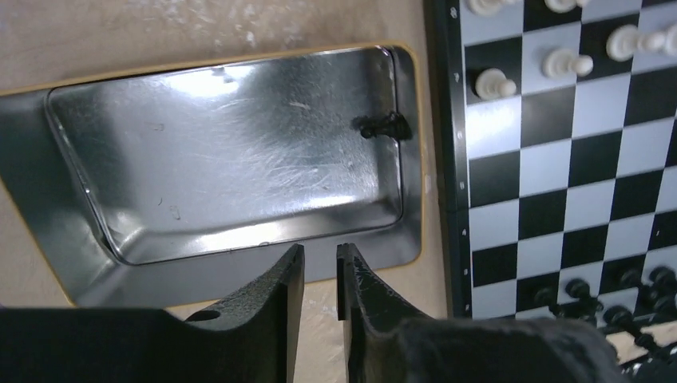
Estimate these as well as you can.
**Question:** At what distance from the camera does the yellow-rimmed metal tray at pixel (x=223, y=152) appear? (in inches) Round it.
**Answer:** Approximately 8 inches.

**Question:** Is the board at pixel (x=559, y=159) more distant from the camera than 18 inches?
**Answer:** no

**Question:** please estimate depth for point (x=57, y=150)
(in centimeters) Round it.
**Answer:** Estimated at 19 centimeters.

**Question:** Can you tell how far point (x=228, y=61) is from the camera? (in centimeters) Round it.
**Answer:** The depth is 17 centimeters.

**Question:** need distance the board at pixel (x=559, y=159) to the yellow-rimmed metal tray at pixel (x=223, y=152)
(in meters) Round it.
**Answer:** It's about 0.20 meters.

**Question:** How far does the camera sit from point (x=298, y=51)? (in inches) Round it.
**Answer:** Somewhere near 7 inches.

